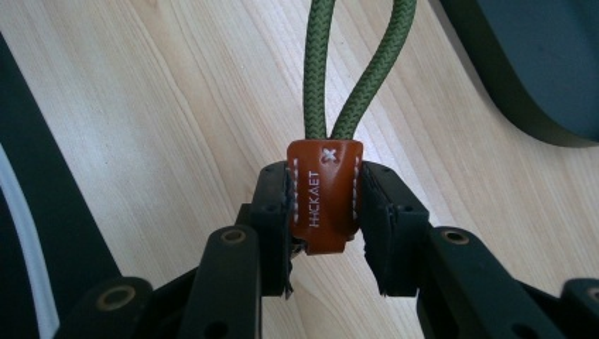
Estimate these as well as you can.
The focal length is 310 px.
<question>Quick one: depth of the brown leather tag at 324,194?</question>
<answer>I'd say 3.6 inches.</answer>
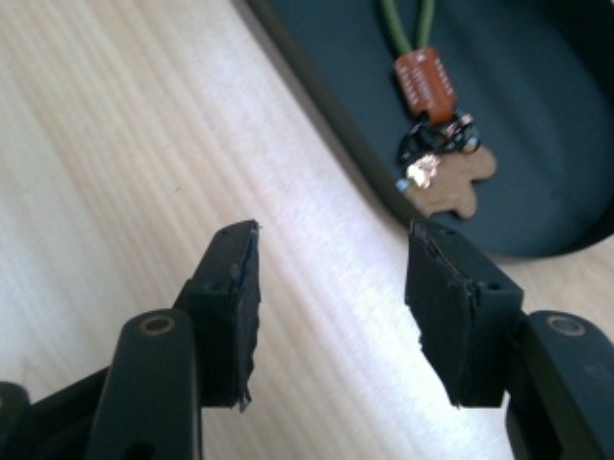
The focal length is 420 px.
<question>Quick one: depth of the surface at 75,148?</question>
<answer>I'd say 8.3 inches.</answer>
